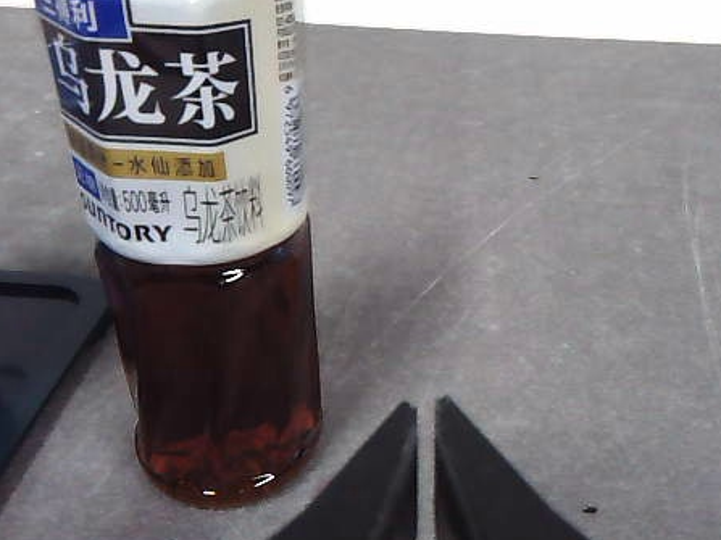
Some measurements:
depth of the surface at (228, 268) ... 20 centimetres
camera proximity the surface at (279, 436) vs the surface at (565, 323) ... the surface at (279, 436)
the surface at (554, 473)-the surface at (234, 348) closer to camera ... the surface at (234, 348)
3D distance between the surface at (49, 128) and the surface at (279, 436) ... 33 centimetres
which nearer the surface at (658, 531) or the surface at (49, 128) ... the surface at (658, 531)
dist the surface at (234, 348) to the surface at (658, 531) ... 15 centimetres
